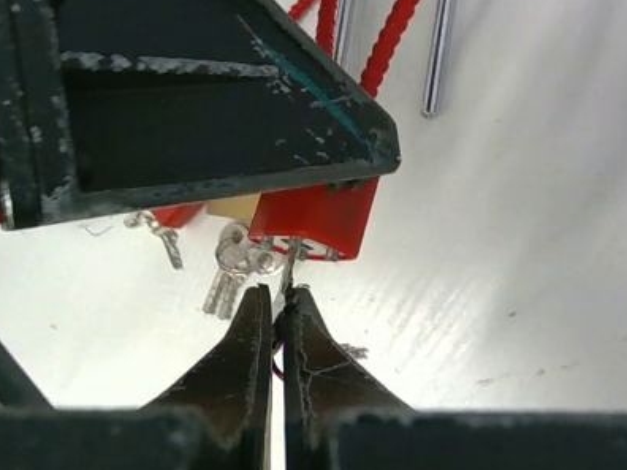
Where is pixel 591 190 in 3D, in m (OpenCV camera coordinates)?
(0.091, -0.015, 0.205)

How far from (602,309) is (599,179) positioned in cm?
4.2

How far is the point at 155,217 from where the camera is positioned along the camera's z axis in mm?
287

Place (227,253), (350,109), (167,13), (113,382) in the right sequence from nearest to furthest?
(167,13), (350,109), (227,253), (113,382)

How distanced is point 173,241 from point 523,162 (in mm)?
157

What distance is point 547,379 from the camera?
206mm

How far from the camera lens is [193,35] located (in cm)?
11.4

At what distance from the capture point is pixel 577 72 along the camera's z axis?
8.28 inches

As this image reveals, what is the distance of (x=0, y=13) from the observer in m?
0.083

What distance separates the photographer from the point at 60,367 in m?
0.314

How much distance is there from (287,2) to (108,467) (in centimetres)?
26.2

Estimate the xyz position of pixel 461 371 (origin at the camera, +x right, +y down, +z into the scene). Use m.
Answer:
(0.052, 0.048, 0.219)

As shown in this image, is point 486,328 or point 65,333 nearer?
point 486,328

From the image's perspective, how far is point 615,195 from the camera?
0.201 meters

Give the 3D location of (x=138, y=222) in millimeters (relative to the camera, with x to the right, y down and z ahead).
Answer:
(-84, -6, 293)

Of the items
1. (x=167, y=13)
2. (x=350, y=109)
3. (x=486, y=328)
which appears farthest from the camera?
(x=486, y=328)

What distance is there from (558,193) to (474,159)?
31 mm

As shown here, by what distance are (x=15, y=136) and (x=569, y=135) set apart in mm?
180

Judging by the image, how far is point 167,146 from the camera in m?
0.111

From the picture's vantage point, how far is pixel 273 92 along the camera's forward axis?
0.405 feet

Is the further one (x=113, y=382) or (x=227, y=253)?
(x=113, y=382)

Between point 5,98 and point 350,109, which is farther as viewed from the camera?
point 350,109

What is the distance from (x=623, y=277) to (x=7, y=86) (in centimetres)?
18.4
